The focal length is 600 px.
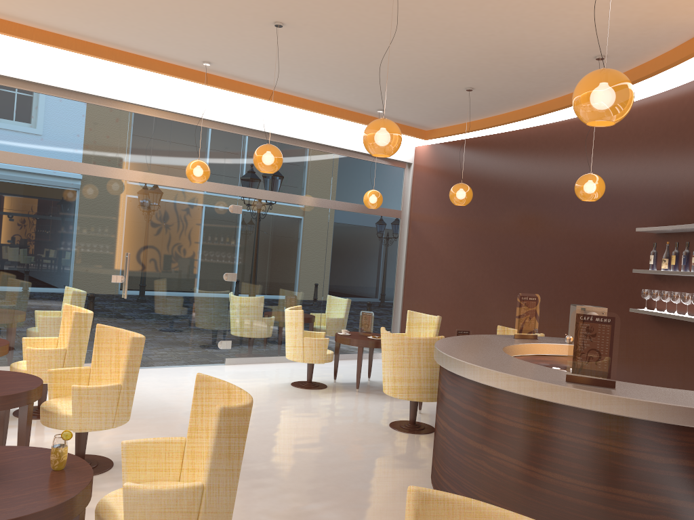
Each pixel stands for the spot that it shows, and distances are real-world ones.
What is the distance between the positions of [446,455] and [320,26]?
14.0 feet

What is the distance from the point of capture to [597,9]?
514 centimetres

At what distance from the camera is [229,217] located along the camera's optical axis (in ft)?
28.8

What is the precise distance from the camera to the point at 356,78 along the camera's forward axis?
7.63 metres

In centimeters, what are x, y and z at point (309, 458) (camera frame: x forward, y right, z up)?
(504, -32, -167)

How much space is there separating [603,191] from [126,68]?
5.86 meters

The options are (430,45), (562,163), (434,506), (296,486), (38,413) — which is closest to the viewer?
(434,506)

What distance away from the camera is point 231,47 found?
6860 mm

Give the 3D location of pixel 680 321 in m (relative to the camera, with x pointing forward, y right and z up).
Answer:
(6.04, 3.36, -0.62)

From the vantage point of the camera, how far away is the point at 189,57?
732 centimetres

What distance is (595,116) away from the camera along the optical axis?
306 centimetres

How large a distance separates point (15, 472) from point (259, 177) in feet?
22.4

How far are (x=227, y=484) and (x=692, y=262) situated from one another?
494 cm

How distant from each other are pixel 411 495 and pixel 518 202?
745cm

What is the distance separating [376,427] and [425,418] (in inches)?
30.3

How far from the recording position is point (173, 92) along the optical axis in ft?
26.6

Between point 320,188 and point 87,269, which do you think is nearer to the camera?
point 87,269

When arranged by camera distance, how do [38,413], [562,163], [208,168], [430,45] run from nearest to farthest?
1. [38,413]
2. [430,45]
3. [208,168]
4. [562,163]

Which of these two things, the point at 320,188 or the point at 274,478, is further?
the point at 320,188

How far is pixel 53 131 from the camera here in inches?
289

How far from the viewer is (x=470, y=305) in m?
9.43

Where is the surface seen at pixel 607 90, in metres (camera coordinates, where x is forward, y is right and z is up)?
(2.99, 1.29, 0.84)

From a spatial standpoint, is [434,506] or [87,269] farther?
[87,269]
